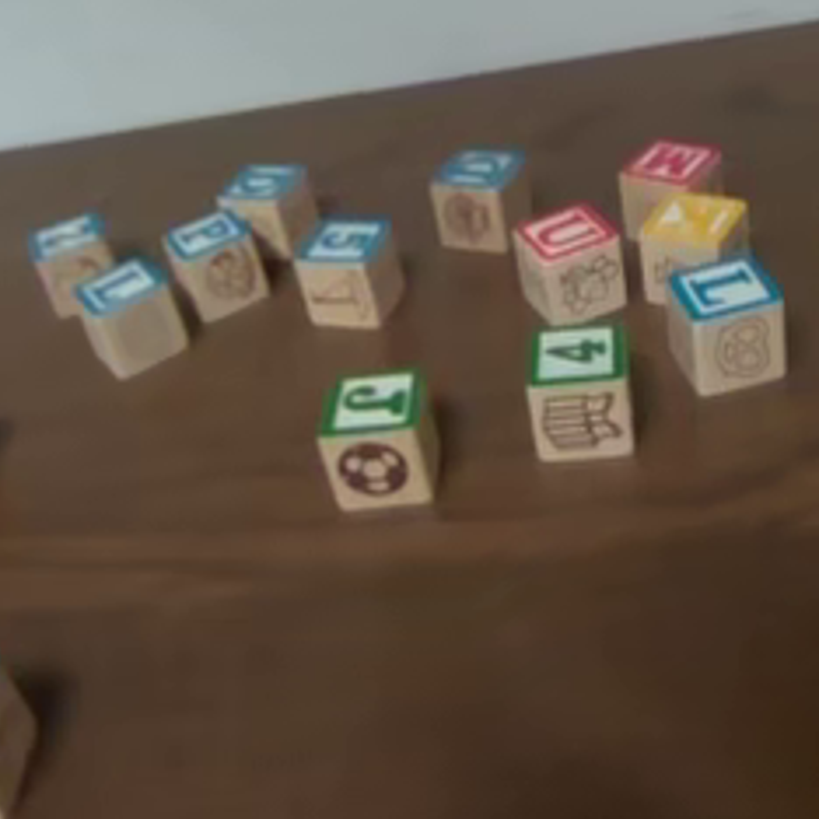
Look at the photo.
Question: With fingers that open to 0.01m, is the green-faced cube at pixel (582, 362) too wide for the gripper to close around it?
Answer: Yes.

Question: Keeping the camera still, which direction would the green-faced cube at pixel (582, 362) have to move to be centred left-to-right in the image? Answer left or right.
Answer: left

